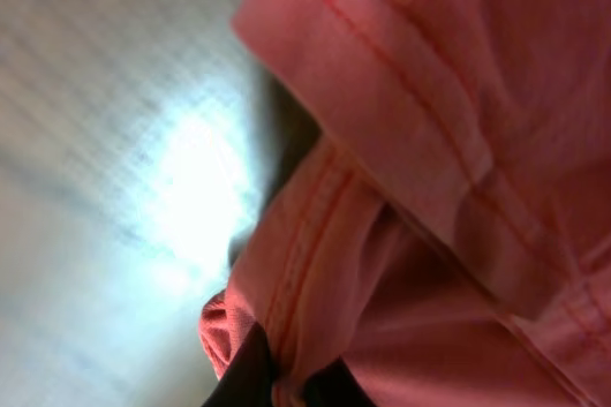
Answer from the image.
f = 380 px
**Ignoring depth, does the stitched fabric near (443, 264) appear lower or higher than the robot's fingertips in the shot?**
higher

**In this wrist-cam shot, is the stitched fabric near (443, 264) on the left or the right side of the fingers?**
right

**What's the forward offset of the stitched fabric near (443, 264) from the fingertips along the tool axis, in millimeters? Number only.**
18

